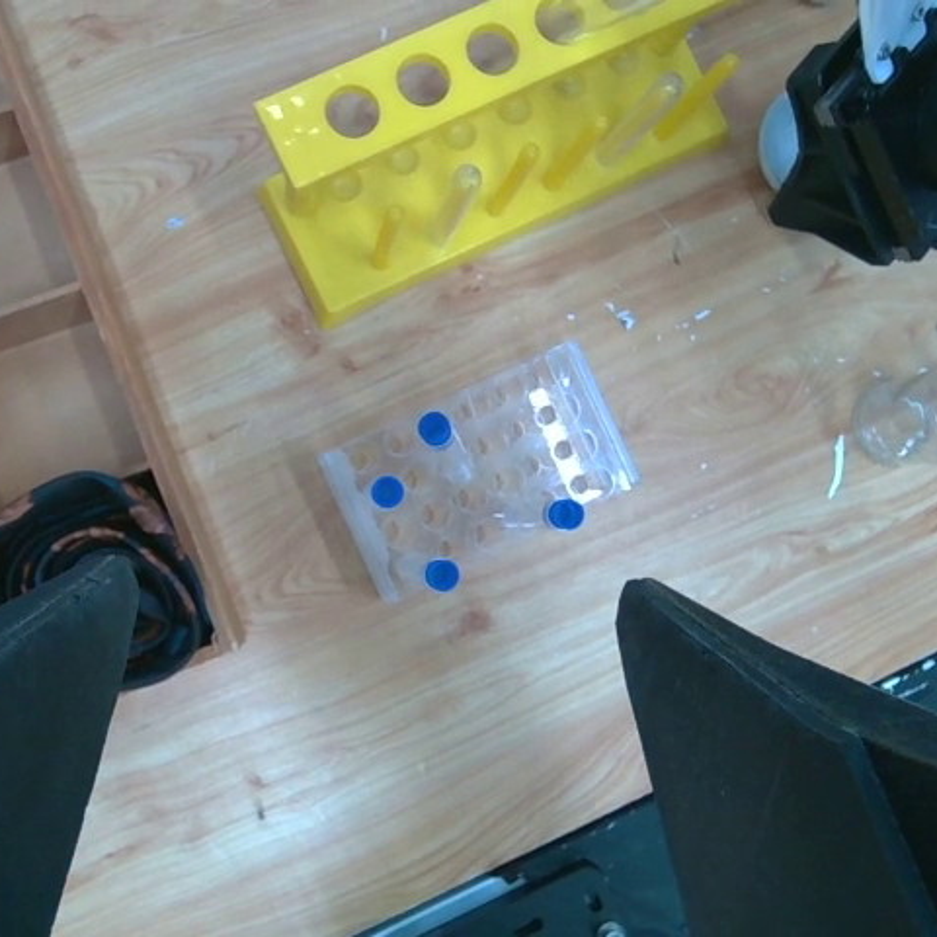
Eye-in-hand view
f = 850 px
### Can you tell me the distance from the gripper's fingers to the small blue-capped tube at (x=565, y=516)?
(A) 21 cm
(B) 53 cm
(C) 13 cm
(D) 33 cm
(A) 21 cm

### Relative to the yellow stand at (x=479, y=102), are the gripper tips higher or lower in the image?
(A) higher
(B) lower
(B) lower

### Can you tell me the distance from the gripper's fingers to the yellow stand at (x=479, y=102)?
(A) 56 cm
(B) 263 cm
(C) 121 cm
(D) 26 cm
(D) 26 cm

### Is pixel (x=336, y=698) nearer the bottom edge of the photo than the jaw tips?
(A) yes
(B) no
(A) yes

